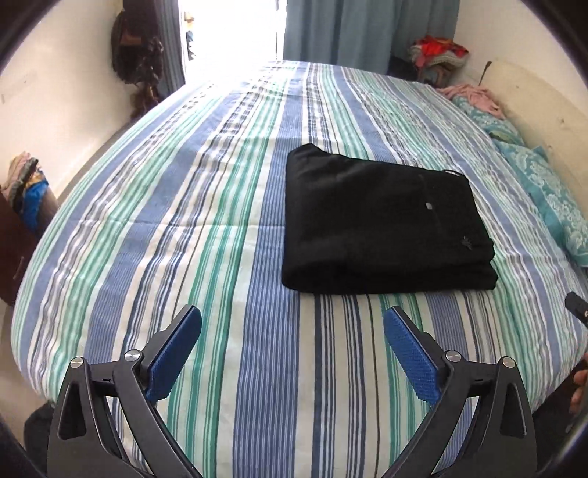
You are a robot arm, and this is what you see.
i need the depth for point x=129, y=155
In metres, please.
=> 0.409 metres.
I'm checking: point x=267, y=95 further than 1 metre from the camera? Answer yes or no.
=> No.
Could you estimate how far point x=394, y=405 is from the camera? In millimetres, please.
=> 158 millimetres.
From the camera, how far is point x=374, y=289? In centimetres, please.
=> 22.2 centimetres.
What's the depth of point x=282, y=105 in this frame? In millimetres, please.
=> 576 millimetres.
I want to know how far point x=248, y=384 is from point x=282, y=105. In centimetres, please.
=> 66.5 centimetres.
